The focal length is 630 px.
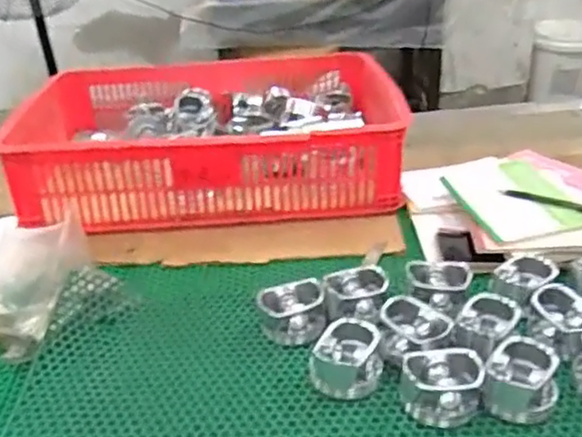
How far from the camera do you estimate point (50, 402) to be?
0.668 metres

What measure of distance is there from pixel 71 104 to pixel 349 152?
601 millimetres

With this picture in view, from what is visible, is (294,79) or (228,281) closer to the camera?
(228,281)

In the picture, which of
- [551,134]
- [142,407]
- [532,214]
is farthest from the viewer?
[551,134]

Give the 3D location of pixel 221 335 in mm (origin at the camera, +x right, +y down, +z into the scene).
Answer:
(-82, 139, 751)

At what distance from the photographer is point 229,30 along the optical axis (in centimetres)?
225.5

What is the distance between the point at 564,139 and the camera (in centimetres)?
134.7

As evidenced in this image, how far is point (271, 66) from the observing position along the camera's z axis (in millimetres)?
1236

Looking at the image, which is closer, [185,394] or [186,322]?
[185,394]

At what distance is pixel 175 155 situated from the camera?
90.7cm

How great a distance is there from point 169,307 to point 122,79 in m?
0.631

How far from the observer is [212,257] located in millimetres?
902

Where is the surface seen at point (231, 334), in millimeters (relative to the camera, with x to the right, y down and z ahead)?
(-71, 137, 751)

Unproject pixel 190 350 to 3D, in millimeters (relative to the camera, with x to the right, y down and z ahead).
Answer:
(-116, 153, 734)

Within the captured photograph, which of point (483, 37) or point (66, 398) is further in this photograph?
point (483, 37)

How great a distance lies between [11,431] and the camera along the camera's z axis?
25.06 inches

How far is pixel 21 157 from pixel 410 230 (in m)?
0.568

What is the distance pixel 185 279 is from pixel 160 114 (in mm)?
456

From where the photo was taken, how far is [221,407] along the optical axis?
652 mm

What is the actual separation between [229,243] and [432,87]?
1733 mm

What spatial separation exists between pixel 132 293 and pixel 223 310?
12.5 cm

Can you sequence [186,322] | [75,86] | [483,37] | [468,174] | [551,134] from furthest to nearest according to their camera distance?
[483,37] > [551,134] > [75,86] > [468,174] > [186,322]

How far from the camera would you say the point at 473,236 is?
33.16 inches
